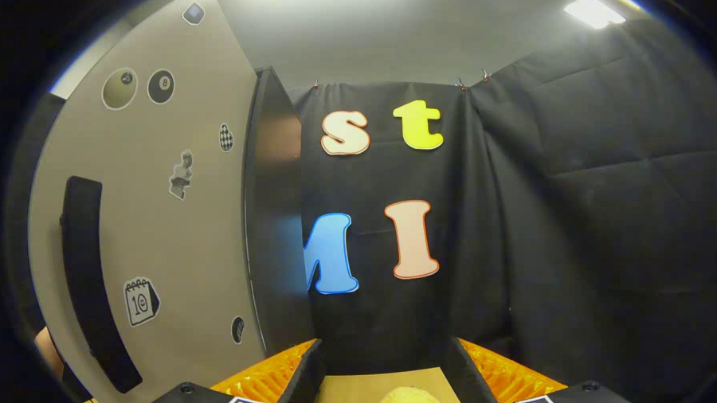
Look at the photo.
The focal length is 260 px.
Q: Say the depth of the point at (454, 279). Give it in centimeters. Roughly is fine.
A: 89 centimeters
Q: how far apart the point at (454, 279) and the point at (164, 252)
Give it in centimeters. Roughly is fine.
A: 93 centimeters
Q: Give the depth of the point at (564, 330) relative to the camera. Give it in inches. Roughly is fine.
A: 20 inches
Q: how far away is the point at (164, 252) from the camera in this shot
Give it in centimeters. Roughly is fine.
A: 20 centimeters
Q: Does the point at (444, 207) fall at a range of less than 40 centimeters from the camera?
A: No
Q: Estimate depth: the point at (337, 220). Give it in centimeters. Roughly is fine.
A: 93 centimeters
